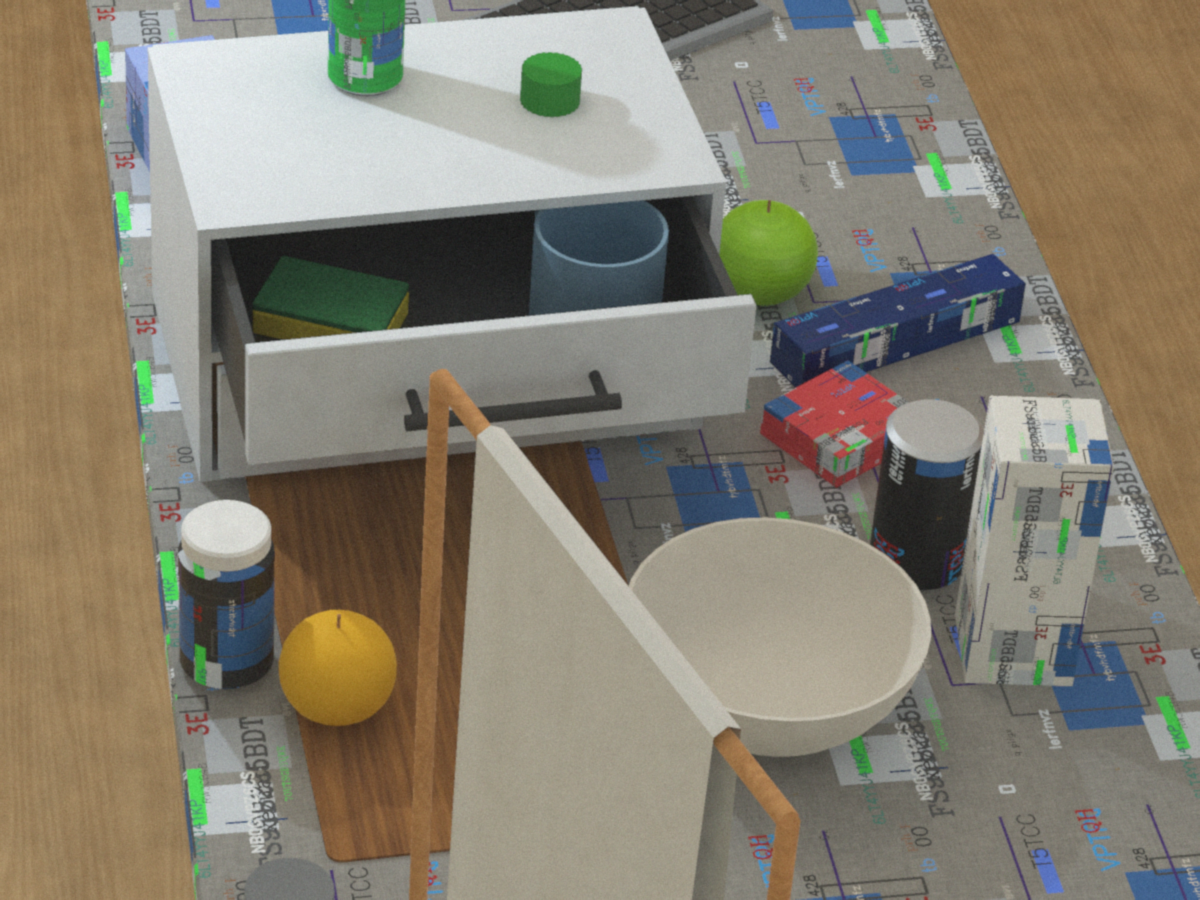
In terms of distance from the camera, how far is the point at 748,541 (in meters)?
2.464

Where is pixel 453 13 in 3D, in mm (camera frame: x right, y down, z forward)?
(-122, -362, 3073)

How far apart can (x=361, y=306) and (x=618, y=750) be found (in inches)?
28.86

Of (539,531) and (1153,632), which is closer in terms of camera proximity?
(539,531)

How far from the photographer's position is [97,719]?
3641mm

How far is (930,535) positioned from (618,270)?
0.276 metres

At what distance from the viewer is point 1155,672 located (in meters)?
2.481

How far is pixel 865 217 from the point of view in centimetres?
287.8

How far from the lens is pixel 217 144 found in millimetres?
2523

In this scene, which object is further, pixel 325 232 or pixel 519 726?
pixel 325 232

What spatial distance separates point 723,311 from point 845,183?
508mm

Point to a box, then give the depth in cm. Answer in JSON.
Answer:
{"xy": [1033, 540], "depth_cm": 238.4}

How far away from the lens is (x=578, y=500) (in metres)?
2.583

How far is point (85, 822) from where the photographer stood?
3.529 metres

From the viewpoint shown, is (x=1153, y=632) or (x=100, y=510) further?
(x=100, y=510)

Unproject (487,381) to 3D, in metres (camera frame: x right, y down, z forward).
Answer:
(-0.074, -0.045, 2.420)

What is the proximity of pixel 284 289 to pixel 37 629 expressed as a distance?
130.0 centimetres

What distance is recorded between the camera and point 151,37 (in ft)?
9.897

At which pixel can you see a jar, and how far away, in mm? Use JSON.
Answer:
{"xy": [226, 594], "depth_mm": 2354}
